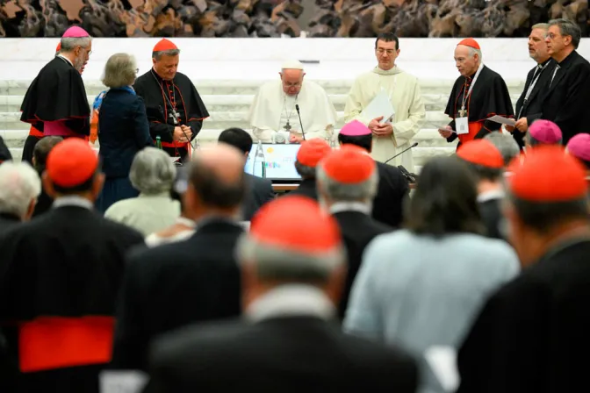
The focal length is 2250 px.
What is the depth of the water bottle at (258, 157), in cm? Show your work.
Edges: (257, 143), (263, 177)
True span parallel to the image plane: about 27.6 cm
Apparent span = sqrt((263 - 257)^2 + (177 - 143)^2) = 35 px
Distance from the camera = focal length * true span / apparent span = 2250 * 27.6 / 35 = 1774.3 cm
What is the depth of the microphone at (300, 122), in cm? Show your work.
Edges: (296, 103), (304, 140)
True span parallel to the image plane: about 32.0 cm
Apparent span = sqrt((304 - 296)^2 + (140 - 103)^2) = 38 px
Distance from the camera = focal length * true span / apparent span = 2250 * 32.0 / 38 = 1894.7 cm
